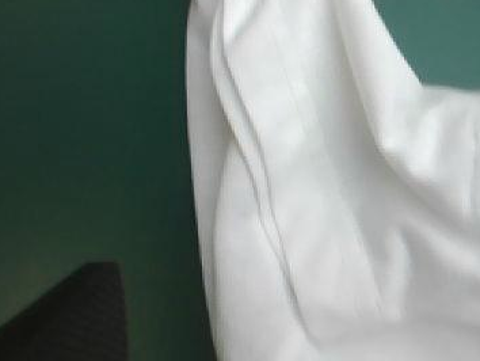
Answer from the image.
Is the T-shirt located at (402, 208) within a radius of 180 mm around the gripper fingertips? Return a boolean. -> true
